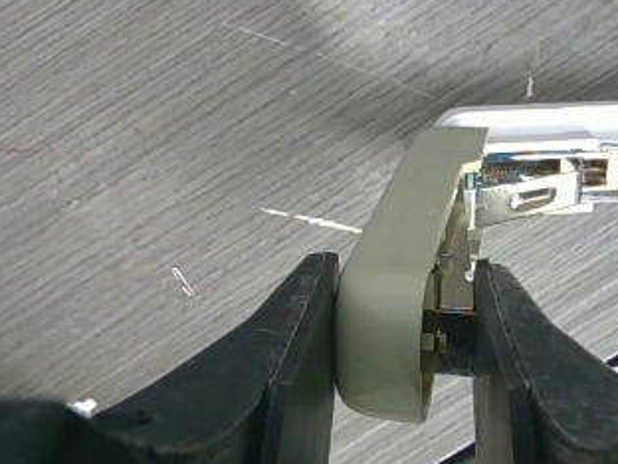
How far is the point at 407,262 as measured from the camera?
0.439 feet

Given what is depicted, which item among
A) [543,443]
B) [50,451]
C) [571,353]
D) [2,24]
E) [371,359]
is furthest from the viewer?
[2,24]

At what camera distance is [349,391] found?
0.130 m

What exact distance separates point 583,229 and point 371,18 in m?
0.109

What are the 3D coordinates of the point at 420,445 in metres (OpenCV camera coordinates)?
(0.044, 0.082, 0.304)

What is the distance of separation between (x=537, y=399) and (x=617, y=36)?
20.5cm

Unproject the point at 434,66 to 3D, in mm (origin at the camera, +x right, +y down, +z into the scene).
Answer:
(41, -54, 249)

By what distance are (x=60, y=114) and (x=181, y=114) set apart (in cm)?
3.6

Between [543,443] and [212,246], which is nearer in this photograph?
[543,443]

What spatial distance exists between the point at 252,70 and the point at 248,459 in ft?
0.638

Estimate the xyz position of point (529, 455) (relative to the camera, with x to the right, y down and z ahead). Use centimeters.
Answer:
(1.9, 1.9, 6.7)

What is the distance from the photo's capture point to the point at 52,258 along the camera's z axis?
0.264 metres

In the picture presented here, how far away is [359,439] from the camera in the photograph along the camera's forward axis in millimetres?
301

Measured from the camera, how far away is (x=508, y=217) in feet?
0.640

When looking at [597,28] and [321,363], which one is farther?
[597,28]

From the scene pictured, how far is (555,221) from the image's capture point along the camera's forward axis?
273mm

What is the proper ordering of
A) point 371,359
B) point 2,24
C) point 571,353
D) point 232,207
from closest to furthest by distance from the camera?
point 571,353, point 371,359, point 2,24, point 232,207

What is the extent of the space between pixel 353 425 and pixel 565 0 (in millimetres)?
172

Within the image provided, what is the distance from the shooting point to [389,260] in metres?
0.135

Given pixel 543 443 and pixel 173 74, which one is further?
pixel 173 74

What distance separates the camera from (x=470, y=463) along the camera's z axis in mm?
310

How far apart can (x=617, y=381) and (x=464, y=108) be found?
0.512 feet

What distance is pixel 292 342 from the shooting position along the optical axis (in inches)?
3.94
